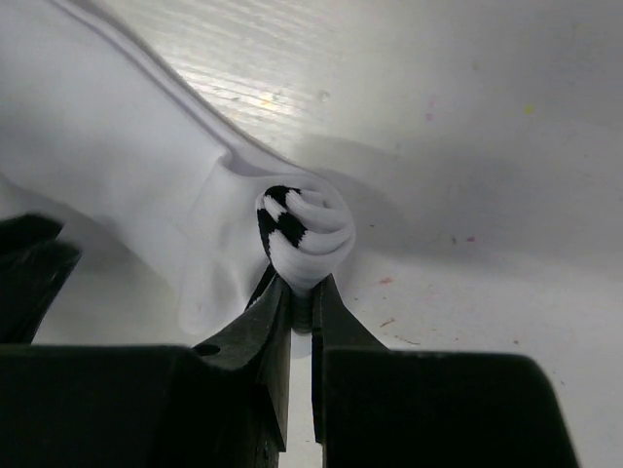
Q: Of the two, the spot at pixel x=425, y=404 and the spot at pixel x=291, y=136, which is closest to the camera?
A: the spot at pixel x=425, y=404
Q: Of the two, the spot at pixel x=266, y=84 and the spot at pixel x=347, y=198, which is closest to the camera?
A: the spot at pixel x=266, y=84
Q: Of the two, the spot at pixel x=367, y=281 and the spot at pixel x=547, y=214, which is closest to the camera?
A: the spot at pixel x=547, y=214
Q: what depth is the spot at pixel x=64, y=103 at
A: 0.150 m
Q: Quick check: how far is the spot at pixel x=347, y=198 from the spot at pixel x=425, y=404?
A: 0.127 m
